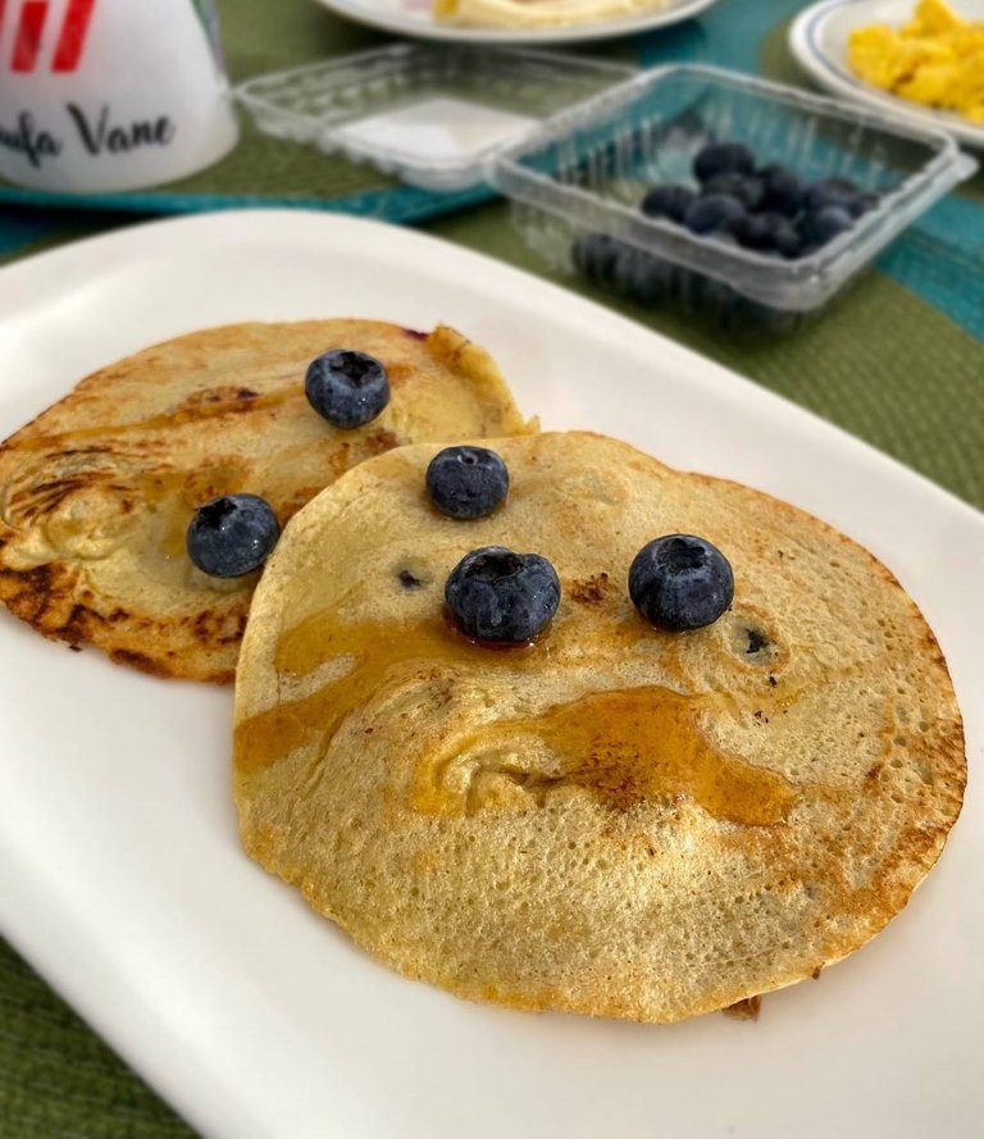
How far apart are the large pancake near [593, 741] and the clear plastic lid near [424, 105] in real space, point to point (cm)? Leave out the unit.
26.5
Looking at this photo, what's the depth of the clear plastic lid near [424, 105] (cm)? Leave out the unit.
47.0
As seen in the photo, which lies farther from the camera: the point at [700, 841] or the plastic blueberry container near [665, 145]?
plastic blueberry container near [665, 145]
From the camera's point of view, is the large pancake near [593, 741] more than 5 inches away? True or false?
True
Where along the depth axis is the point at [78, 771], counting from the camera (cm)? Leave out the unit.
27.7
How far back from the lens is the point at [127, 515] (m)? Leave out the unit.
0.307
